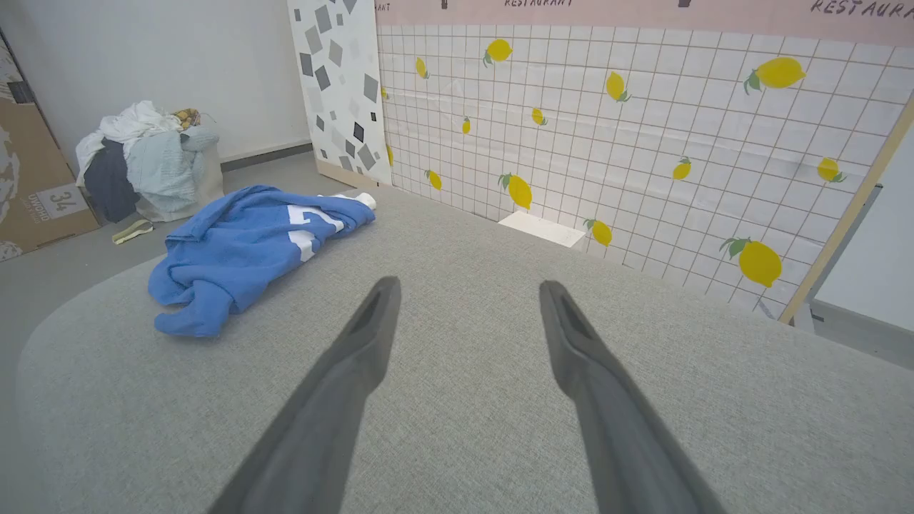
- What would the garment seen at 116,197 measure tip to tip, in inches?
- 8.7in
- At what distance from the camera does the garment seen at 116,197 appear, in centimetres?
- 109.6cm
